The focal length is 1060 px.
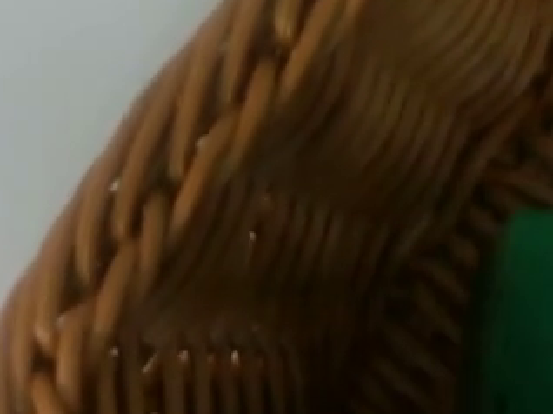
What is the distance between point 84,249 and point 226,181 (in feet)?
0.062

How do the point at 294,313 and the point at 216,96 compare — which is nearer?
the point at 216,96

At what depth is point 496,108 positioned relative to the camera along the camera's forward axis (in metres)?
0.163

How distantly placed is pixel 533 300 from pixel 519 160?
5.6cm

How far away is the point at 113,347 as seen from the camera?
0.127 meters

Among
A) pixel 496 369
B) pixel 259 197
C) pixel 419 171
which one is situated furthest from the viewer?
pixel 419 171

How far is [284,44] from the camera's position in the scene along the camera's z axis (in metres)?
0.125

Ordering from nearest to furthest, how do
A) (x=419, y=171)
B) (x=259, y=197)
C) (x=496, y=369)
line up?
(x=496, y=369) < (x=259, y=197) < (x=419, y=171)

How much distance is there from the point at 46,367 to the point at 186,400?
0.023 meters

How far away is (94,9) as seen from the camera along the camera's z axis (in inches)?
7.71

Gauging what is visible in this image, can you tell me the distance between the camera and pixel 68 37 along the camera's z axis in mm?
196

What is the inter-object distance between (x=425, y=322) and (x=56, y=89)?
0.080m

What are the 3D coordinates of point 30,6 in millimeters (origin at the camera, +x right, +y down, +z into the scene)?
(-46, -37, 198)

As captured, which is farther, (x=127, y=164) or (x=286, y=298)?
(x=286, y=298)

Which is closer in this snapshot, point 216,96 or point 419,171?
point 216,96

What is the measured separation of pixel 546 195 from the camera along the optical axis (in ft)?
0.552

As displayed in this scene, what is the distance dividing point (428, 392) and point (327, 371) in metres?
0.016

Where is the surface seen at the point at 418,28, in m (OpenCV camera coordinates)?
(0.018, -0.023, 0.139)

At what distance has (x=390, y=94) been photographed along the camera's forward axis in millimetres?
143

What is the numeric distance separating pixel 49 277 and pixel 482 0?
6.8cm

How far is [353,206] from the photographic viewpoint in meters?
0.155

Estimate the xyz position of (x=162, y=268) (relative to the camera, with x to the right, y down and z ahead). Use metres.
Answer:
(-0.014, 0.007, 0.127)

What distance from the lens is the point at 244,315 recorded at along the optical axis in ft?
0.486
